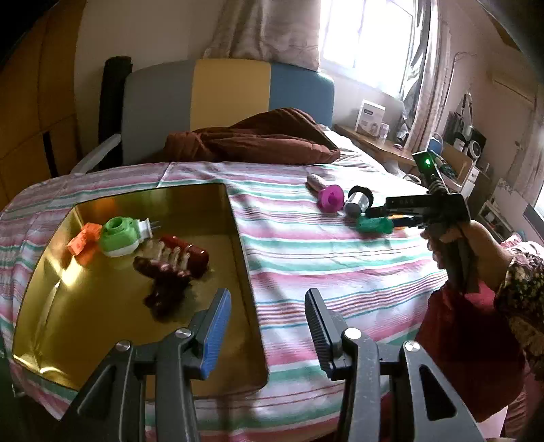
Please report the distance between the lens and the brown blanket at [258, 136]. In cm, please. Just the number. 53.4
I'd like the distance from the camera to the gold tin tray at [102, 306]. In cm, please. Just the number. 17.9
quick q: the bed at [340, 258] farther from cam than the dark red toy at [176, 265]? Yes
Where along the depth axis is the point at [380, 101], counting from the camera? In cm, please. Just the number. 119.8
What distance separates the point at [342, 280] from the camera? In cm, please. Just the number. 26.5
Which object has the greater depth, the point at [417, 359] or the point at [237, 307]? point at [237, 307]
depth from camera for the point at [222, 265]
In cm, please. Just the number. 25.3
